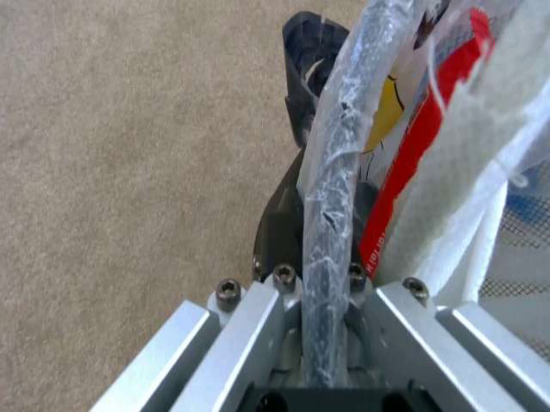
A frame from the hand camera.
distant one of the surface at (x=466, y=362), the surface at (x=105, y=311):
The surface at (x=105, y=311)
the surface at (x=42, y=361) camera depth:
34 centimetres
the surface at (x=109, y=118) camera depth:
45 centimetres
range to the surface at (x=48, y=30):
49 centimetres
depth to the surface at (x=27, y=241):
38 centimetres
